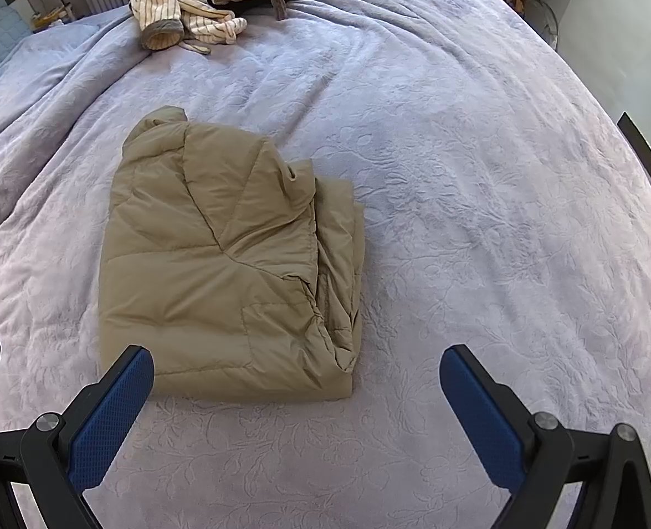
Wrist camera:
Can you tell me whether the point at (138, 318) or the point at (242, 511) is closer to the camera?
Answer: the point at (242, 511)
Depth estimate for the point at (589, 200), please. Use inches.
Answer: 15.8 inches
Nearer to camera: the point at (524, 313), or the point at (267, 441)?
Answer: the point at (267, 441)
